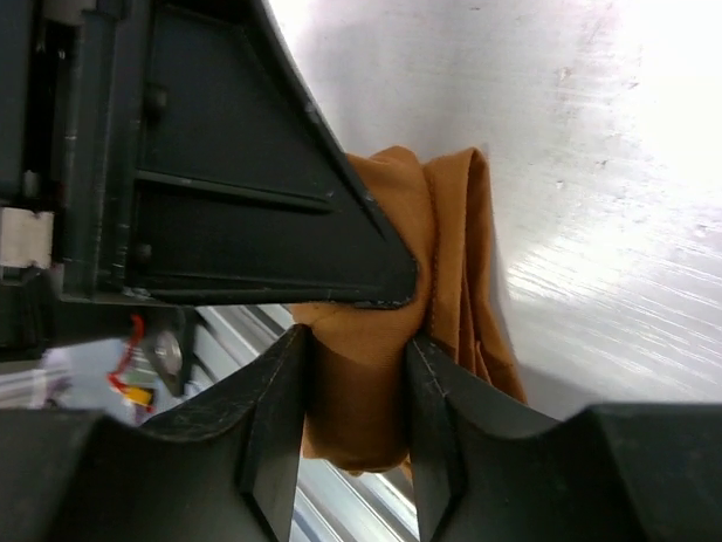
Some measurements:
* **the underwear @ [453, 244] or the point at [46, 177] farther away:** the underwear @ [453, 244]
* **distance the underwear @ [453, 244] to the point at [46, 177]:** 4 inches
* **depth margin the point at [160, 365] over the point at [514, 47]:** 8 inches
